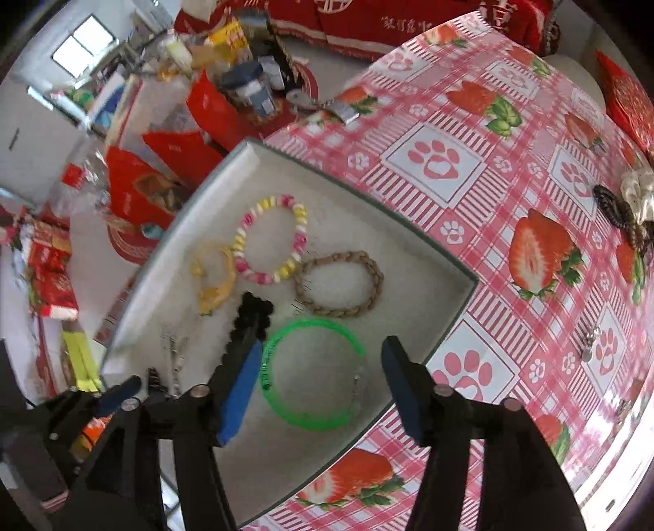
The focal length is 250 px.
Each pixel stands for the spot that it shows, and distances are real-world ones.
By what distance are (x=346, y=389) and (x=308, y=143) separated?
0.22 meters

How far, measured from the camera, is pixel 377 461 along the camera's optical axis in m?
0.15

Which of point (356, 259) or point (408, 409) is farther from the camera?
point (356, 259)

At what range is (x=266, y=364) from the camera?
0.17 meters

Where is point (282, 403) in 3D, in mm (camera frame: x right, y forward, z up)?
(-28, 165, -90)

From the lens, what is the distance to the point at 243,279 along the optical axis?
0.19 m

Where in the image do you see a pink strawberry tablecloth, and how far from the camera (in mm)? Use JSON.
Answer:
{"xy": [510, 163], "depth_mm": 164}

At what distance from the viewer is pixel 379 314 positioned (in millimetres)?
165

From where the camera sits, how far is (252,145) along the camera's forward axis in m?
0.19

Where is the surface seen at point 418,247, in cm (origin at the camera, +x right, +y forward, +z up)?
(6.3, 15.2, 2.0)

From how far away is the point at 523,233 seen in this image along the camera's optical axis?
15.3 centimetres

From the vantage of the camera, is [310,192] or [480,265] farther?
[310,192]

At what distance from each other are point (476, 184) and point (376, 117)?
11.7 centimetres

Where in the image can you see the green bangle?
(311, 375)

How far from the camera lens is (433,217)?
174 millimetres

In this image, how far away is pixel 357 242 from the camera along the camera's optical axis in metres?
0.18

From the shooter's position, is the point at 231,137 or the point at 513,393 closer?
the point at 513,393

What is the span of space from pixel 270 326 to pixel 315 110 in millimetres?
226

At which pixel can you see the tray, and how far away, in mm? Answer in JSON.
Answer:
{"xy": [408, 228], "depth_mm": 146}

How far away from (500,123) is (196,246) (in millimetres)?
332
